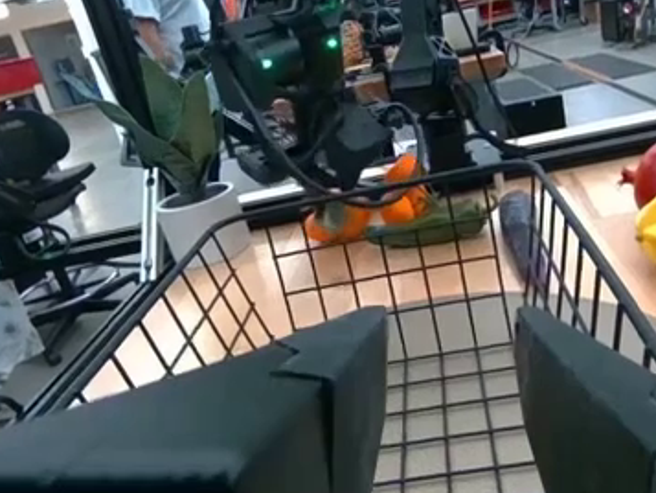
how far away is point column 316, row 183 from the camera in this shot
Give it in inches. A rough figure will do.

24 in or so.

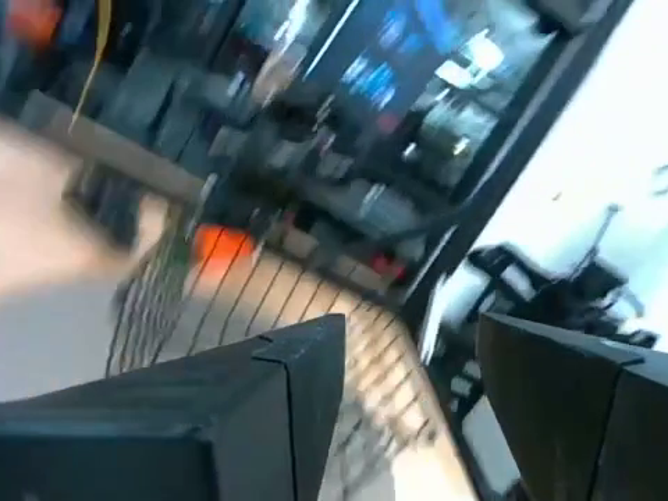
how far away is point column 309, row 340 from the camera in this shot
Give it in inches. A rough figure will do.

3 in or so.

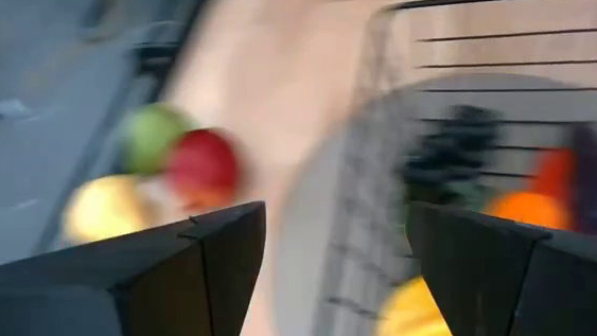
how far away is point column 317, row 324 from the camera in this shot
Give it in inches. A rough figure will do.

13 in or so.

